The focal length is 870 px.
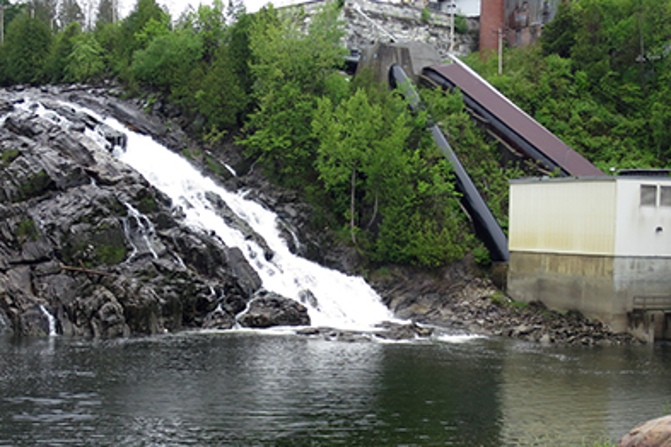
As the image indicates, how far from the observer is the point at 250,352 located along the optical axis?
110 ft

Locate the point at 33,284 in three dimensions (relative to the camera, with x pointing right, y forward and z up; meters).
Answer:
(-13.47, 38.66, -2.70)

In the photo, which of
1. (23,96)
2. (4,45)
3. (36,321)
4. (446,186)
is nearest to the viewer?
(36,321)

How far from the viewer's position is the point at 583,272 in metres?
42.6

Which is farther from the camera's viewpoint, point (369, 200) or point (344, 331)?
point (369, 200)

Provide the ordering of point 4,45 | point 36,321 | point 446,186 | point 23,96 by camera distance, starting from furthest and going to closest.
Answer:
point 4,45 → point 23,96 → point 446,186 → point 36,321

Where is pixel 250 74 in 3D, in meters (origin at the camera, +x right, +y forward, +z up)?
(-6.01, 61.83, 10.48)

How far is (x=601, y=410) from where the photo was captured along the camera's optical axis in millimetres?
24897

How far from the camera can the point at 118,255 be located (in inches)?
1624

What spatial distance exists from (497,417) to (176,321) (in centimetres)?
1995

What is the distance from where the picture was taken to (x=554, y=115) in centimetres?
6169

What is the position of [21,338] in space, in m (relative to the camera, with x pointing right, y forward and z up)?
(-12.90, 35.49, -4.73)

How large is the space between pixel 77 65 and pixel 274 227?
1157 inches

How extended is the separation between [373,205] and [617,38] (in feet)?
86.4

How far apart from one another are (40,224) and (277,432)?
79.0 feet

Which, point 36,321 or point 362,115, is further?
point 362,115

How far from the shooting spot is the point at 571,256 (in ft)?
142

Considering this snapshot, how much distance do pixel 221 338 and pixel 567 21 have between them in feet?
143

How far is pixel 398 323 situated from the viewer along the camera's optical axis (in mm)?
42597

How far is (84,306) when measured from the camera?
3799cm

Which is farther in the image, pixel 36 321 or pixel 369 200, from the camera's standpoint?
pixel 369 200

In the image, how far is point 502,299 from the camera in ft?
148

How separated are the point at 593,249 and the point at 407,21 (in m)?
39.8
